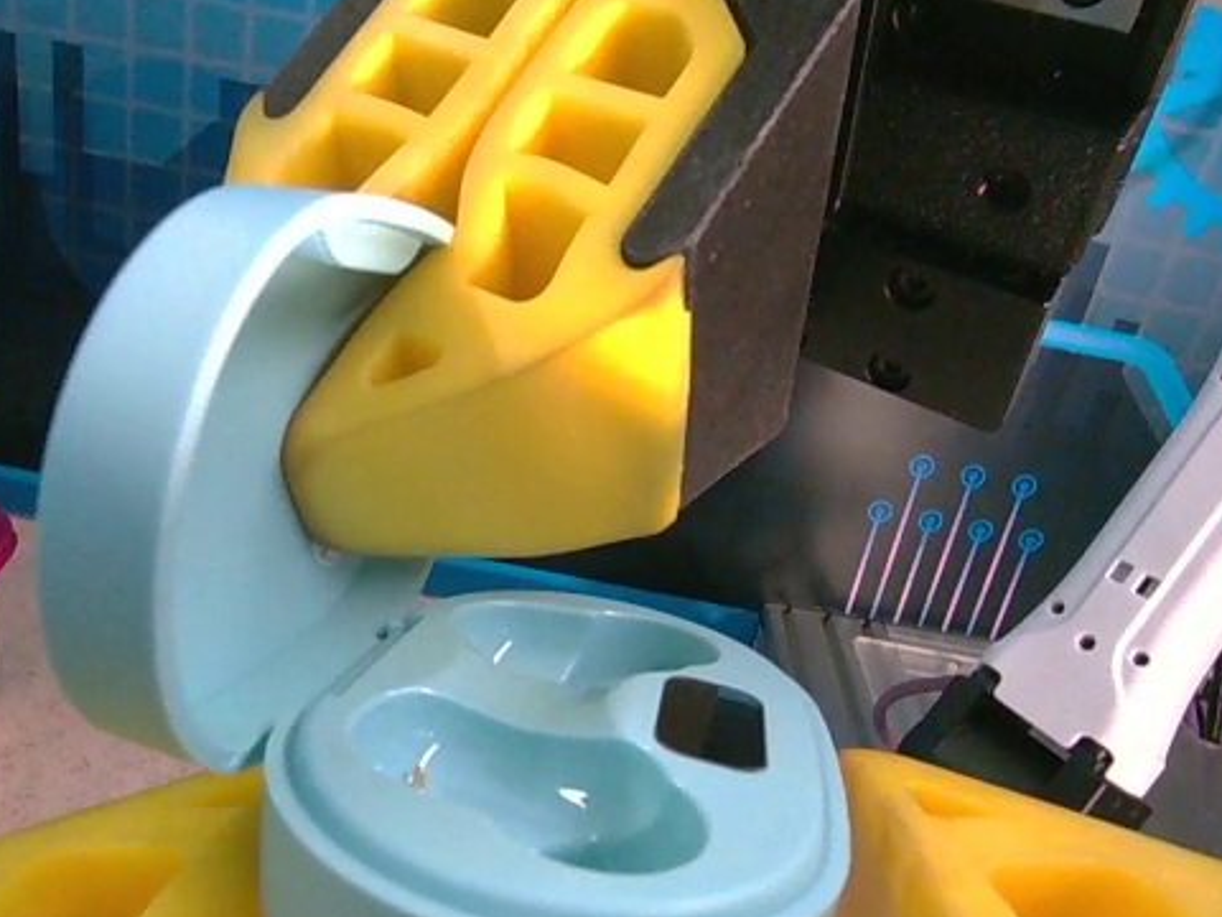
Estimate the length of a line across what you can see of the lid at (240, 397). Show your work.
Physical size: about 4.3 cm
Endpoints: (216, 770), (255, 188)
Size in the image = sqrt((255 - 216)^2 + (770 - 188)^2) = 583 px
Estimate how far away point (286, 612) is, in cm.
8.5
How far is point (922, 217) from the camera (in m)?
0.123
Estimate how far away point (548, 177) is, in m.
0.087
